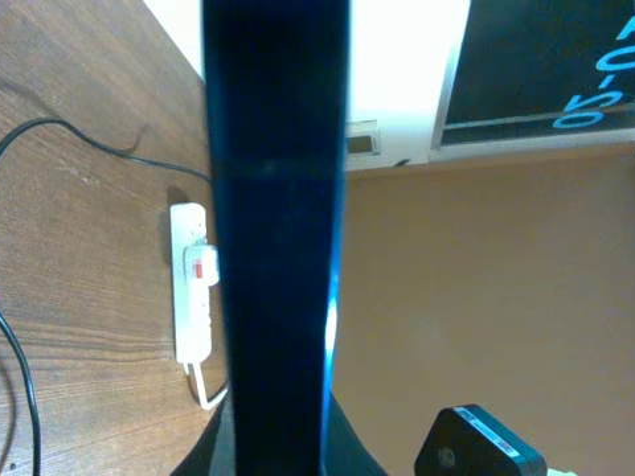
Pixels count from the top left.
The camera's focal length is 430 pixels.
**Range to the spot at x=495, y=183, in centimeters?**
99.1

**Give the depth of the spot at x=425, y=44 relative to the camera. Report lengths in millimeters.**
640

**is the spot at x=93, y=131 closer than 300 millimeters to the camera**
no

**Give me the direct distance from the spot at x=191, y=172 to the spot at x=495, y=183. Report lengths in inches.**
27.3

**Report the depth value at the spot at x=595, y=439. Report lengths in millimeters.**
884

